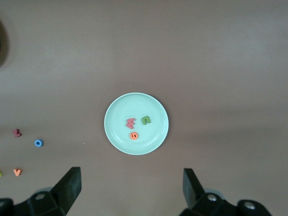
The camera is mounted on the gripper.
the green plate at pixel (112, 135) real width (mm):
200
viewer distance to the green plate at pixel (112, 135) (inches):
21.9
